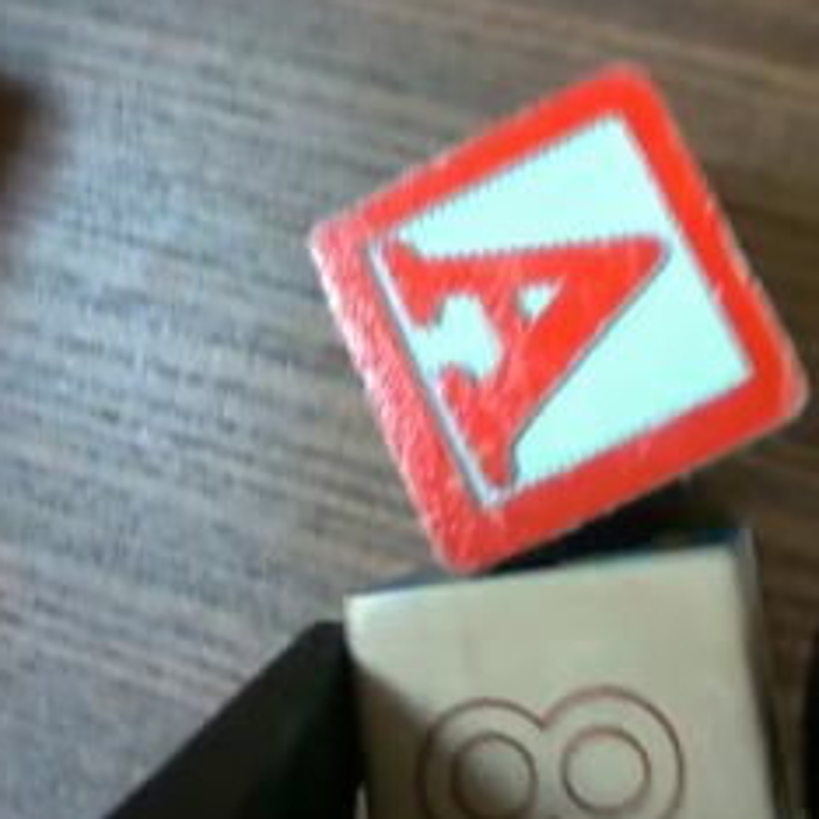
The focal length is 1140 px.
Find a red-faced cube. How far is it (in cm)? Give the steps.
Pixel: (568, 344)
Endpoints: (377, 407), (730, 230)
Size in pixels = √((730 - 377)² + (407 - 230)²) = 395 px
True size ≈ 2.9 cm
Distance = focal length · true size / size in pixels = 1140 · 2.9 / 395 = 8.4 cm
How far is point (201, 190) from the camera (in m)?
0.123
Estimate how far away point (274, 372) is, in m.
0.119
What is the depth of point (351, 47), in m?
0.123
